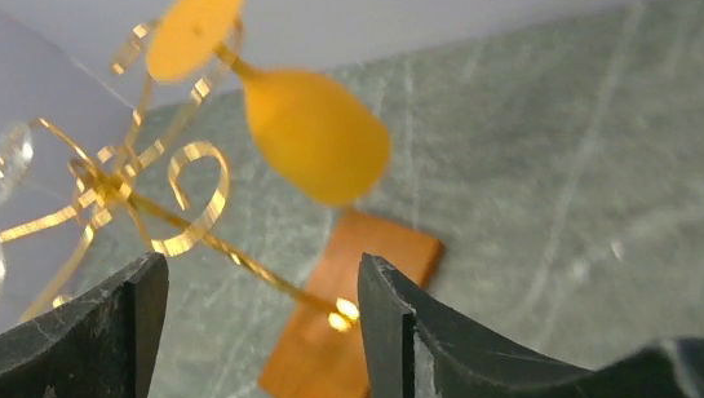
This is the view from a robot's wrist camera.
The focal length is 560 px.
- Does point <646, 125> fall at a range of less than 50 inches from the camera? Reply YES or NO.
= YES.
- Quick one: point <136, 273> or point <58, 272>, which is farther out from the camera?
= point <58, 272>
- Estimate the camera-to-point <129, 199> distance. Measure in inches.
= 13.1
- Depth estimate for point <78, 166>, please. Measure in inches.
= 12.6
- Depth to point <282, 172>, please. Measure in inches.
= 14.9
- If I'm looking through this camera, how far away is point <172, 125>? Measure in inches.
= 34.3
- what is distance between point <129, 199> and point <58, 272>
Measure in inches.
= 24.9
